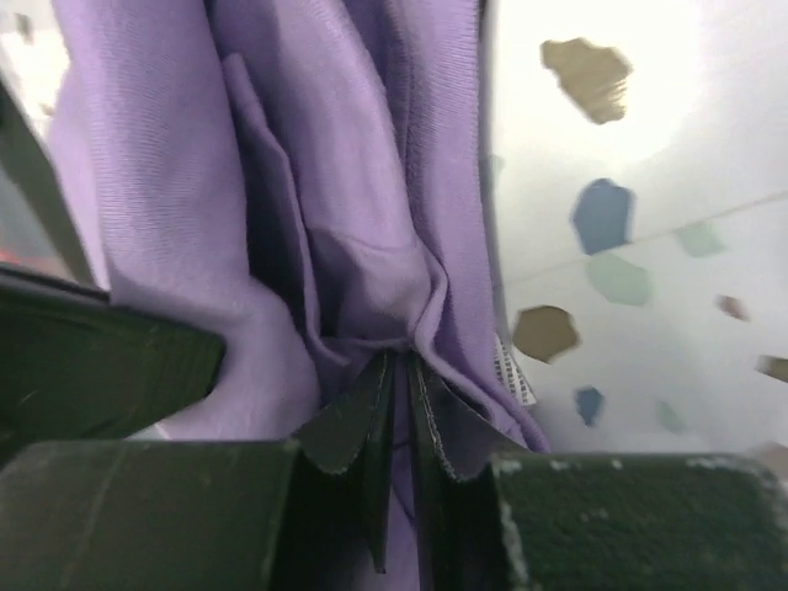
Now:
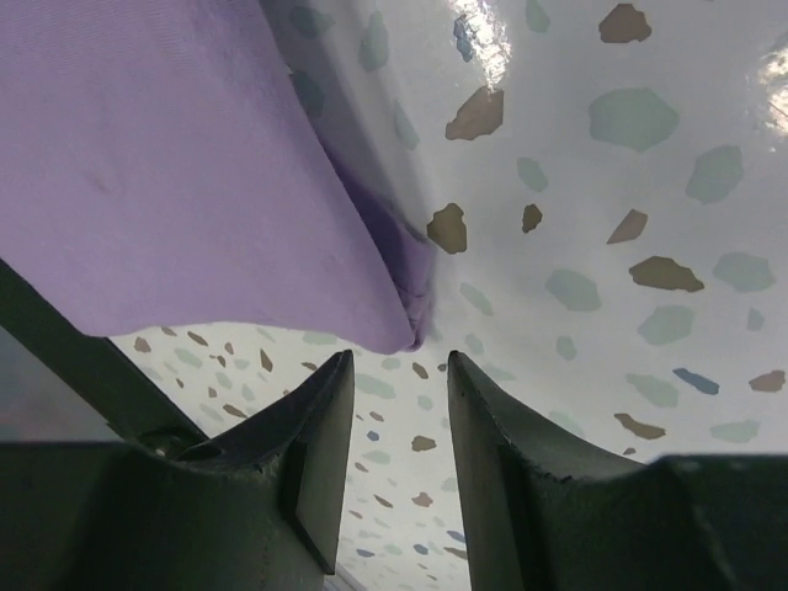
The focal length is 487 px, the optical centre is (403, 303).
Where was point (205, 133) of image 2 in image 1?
hidden
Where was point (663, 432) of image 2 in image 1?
out of view
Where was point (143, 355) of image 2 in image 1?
hidden
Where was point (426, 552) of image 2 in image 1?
out of view
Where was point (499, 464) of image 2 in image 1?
on the gripper
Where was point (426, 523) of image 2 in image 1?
out of view
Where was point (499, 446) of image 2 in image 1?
on the gripper
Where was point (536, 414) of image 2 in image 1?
on the gripper
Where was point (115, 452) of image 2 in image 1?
on the gripper
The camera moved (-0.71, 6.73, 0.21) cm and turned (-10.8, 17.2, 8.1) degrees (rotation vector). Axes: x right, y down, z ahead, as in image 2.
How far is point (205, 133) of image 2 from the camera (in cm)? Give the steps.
Match in image 1: hidden, so can't triangulate
Estimated depth ≈ 14.9 cm
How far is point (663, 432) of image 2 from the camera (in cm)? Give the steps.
Match in image 1: out of view, so can't triangulate
Estimated depth ≈ 18.7 cm
